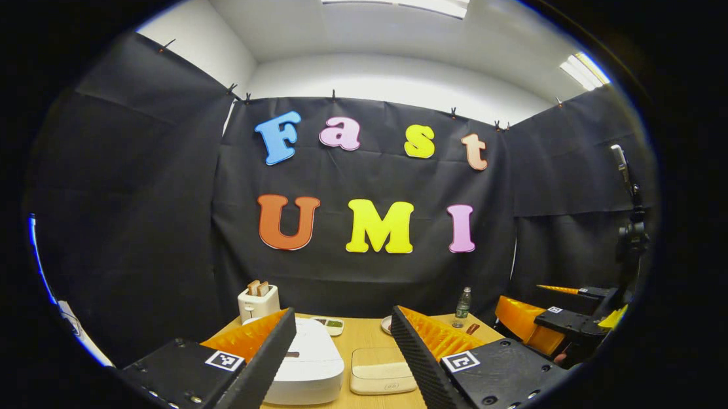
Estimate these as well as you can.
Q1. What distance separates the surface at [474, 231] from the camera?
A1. From the lens, the surface at [474, 231] is about 98.2 cm away.

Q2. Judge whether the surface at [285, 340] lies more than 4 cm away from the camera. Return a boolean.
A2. true

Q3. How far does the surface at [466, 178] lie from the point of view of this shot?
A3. In this image, the depth of the surface at [466, 178] is roughly 102.9 cm.

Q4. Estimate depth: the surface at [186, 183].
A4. In camera coordinates, the surface at [186, 183] has a depth of 69.4 cm.

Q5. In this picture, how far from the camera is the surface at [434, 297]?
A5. Seen from the camera, the surface at [434, 297] lies at a depth of 94.0 cm.

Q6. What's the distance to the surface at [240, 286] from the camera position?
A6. From where the picture was taken, the surface at [240, 286] is about 86.1 cm away.

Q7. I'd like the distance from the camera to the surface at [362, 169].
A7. From the lens, the surface at [362, 169] is about 104.0 cm away.

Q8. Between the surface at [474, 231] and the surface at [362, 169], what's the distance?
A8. The vector from the surface at [474, 231] to the surface at [362, 169] has a length of 69.1 cm.

